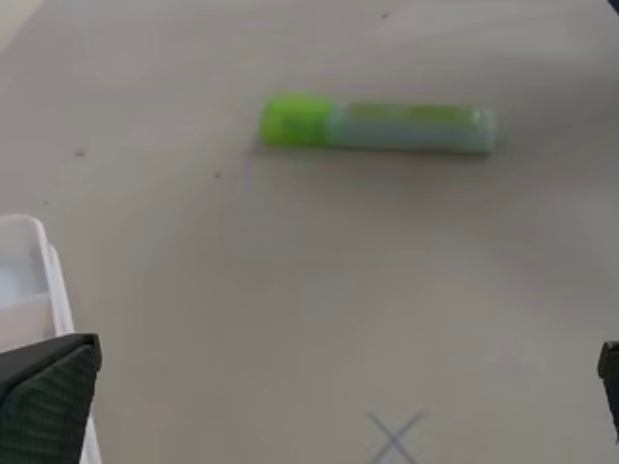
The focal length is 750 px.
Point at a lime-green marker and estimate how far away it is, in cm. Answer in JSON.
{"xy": [294, 120], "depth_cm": 35.0}
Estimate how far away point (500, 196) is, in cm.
30.3
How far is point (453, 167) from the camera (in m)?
0.324
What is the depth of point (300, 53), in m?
0.433
